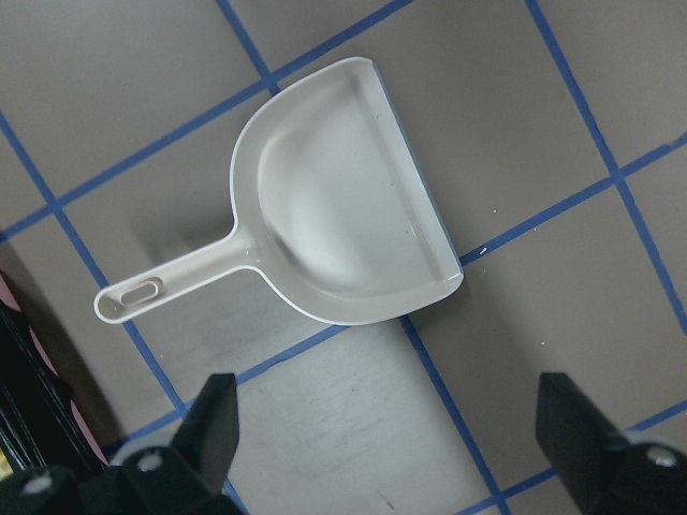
Input: How far is the dustpan handle at pixel column 118, row 303 from the end of the gripper fingers?
a. 14.8cm
b. 31.1cm
Output: b
